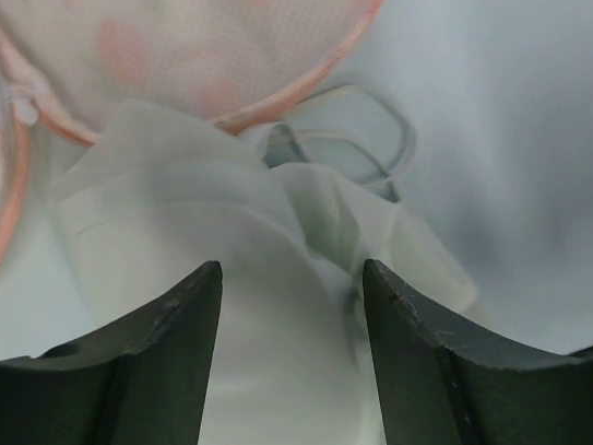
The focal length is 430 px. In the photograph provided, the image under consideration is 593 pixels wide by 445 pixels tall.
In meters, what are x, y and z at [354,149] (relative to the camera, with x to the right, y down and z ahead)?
(0.025, -0.033, 0.189)

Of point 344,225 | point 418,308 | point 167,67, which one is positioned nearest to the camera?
point 418,308

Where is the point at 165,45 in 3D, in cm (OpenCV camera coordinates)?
(-5.5, -7.4, 17.7)

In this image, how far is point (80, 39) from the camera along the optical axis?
0.580 feet

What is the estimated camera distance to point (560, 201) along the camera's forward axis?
196 mm

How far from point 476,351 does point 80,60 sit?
7.28 inches

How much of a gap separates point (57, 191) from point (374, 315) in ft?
0.445

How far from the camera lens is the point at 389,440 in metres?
0.114

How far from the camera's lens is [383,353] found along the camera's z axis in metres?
0.120

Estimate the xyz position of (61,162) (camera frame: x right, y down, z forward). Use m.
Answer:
(-0.103, -0.026, 0.185)

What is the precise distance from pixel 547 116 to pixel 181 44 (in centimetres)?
16.2

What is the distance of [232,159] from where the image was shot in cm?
15.2

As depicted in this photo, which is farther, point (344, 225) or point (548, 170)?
point (548, 170)

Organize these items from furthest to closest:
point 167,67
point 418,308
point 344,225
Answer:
point 167,67 > point 344,225 > point 418,308

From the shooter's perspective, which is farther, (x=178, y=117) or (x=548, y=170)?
(x=548, y=170)

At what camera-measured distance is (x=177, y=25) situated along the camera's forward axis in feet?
0.575

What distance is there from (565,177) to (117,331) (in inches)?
7.75

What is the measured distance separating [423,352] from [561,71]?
0.538 ft

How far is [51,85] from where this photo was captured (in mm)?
177

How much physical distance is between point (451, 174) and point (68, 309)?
0.189 m

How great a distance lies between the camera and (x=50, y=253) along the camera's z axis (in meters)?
0.195

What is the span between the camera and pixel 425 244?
0.158 meters

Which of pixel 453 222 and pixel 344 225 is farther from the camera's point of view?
pixel 453 222
